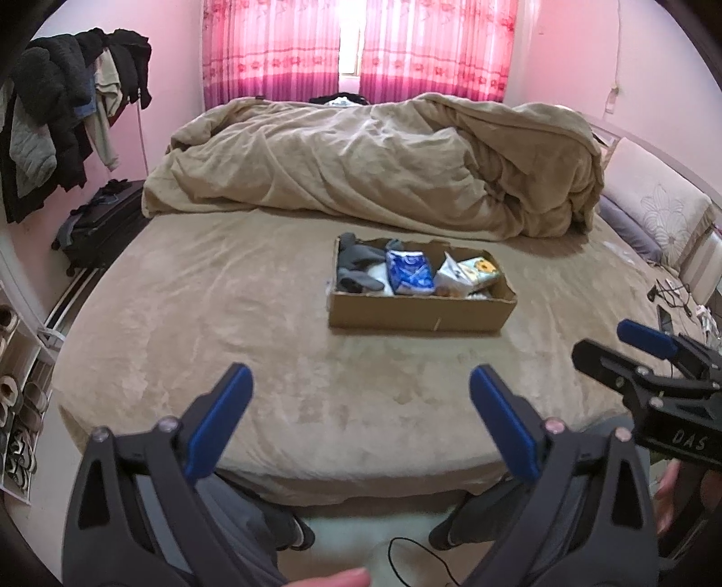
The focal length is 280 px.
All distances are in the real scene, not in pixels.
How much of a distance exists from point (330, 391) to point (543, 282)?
0.48 metres

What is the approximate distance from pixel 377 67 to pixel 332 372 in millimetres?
2825

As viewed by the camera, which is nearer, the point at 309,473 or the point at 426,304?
the point at 309,473

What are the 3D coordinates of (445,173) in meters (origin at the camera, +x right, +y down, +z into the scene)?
(0.176, -0.240, 0.508)

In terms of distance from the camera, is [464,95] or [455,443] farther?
[464,95]

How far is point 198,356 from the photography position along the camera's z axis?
1.027ft

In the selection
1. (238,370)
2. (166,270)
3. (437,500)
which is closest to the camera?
(238,370)

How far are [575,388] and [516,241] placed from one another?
0.41 meters

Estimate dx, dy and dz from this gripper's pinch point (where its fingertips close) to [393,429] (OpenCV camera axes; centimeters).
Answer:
(3.9, 11.9, 15.2)

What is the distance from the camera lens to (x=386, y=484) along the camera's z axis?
0.28m

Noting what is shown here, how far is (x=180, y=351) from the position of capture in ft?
1.03

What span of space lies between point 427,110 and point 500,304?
0.57m

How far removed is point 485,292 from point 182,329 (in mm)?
450

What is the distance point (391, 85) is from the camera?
216.0 centimetres

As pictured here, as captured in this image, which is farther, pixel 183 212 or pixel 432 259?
pixel 183 212

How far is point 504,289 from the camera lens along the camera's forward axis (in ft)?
1.23

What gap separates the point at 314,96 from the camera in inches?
86.77

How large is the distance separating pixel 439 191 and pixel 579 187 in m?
0.41

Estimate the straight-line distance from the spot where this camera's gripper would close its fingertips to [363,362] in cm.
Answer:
21.1

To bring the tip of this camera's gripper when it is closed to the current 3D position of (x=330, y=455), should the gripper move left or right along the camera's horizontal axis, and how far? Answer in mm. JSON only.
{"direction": "left", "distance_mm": 30}

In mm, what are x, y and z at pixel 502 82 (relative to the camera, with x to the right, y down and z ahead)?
(1559, -2263, 2053)

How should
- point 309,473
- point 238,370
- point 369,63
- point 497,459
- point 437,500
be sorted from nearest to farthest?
point 238,370, point 309,473, point 497,459, point 437,500, point 369,63

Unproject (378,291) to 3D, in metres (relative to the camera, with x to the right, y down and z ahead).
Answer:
(0.025, -0.001, 0.352)

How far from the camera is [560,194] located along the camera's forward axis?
19.25 inches

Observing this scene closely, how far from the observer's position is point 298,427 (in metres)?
0.27

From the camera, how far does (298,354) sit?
1.099 ft

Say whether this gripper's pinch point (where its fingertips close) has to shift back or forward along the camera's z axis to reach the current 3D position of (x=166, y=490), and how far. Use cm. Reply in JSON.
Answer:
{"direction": "back", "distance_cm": 8.6}
